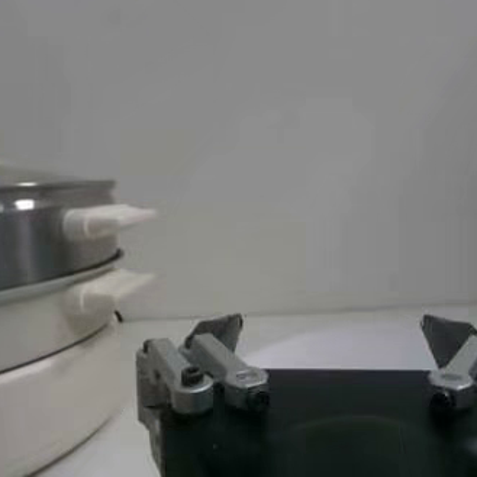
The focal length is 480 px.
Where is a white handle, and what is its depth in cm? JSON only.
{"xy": [94, 222], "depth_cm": 36.5}
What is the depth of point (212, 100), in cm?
71.4
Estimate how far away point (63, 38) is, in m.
0.705
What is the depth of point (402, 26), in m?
0.706
